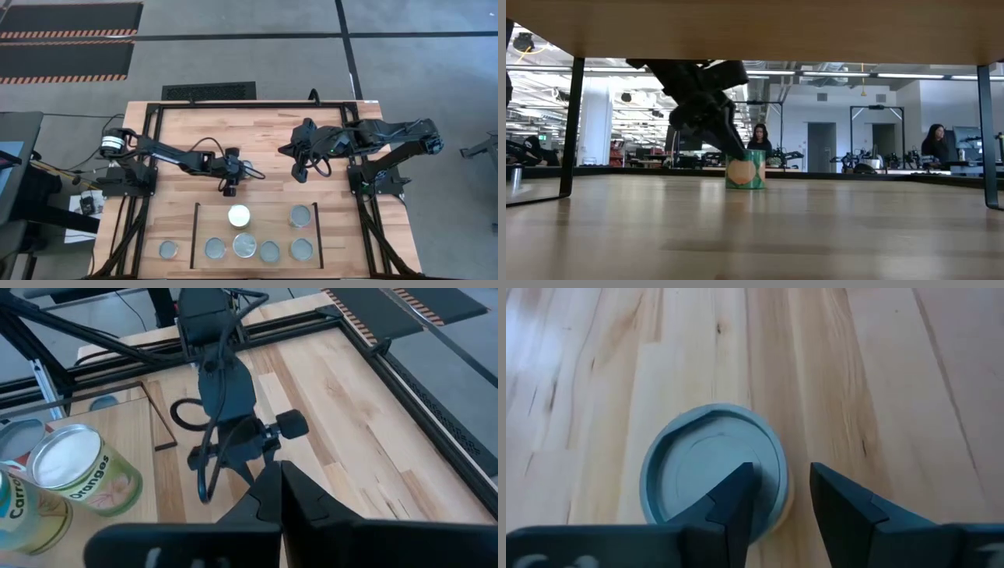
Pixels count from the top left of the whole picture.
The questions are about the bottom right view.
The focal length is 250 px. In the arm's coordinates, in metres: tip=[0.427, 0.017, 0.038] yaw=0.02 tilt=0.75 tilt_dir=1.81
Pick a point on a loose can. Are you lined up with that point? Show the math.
Loose can: at (713, 471)
Spot straight below the gripper: (780, 474)
Error right in the picture: about -0.031 m
Error up in the picture: about 0.003 m
Picture right, in the arm's axes = (cos(yaw), sin(yaw)) = (cos(0.02), sin(0.02)) = (1.000, 0.020)
Picture up, in the arm's axes = (-sin(yaw), cos(yaw)) = (-0.020, 1.000)
Move = error right * picture right + error up * picture up = -0.031 * (1.000, 0.020) + 0.003 * (-0.020, 1.000) = (-0.031, 0.002) m
Target = tip + move = (0.427, 0.017) + (-0.031, 0.002) = (0.396, 0.019) m
Distance to move = sqrt((-0.031)^2 + 0.002^2) = 0.031 m
Lined up (within 0.02 m)? 0.031 >= 0.02, so no
